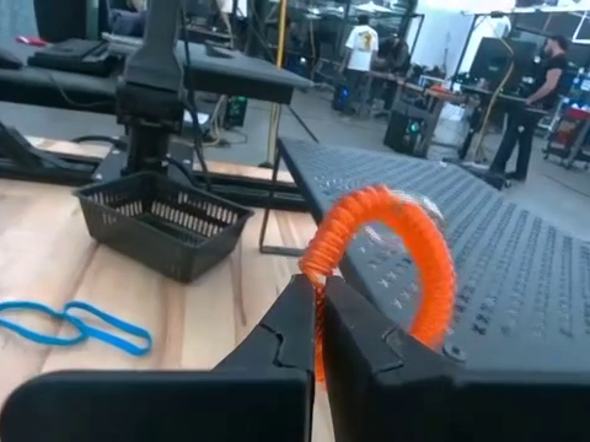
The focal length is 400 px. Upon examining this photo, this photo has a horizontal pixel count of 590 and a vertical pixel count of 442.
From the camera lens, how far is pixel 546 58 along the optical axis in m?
3.548

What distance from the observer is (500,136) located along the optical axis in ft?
12.835

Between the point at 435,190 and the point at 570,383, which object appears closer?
the point at 570,383

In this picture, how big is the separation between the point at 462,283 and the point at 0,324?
12.58 inches

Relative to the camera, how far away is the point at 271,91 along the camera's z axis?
2.931 ft

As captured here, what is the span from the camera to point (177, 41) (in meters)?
0.488

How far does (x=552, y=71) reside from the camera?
3.537m

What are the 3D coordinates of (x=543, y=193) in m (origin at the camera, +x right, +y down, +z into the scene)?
(2.346, -0.260, 3.795)

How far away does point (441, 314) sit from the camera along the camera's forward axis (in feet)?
0.351

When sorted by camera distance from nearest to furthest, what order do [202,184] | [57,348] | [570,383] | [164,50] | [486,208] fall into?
[570,383] < [57,348] < [486,208] < [164,50] < [202,184]

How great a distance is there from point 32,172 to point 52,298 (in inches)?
9.97

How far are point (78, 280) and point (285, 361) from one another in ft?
1.150

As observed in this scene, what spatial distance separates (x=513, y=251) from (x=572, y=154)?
5.194 metres

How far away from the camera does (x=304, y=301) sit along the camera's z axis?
86mm

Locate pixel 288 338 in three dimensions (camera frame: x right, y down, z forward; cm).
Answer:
(-0.1, 2.0, 6.9)

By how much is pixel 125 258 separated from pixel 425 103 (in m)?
4.275

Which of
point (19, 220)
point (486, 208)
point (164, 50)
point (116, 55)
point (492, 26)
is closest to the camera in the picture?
point (486, 208)

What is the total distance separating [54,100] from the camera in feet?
2.470

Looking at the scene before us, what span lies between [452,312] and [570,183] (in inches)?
201.36

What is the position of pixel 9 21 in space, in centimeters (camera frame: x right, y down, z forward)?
(-276.1, -193.1, 373.8)

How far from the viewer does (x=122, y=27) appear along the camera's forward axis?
3.310ft

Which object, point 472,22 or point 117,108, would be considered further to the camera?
point 472,22

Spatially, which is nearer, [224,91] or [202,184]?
[202,184]
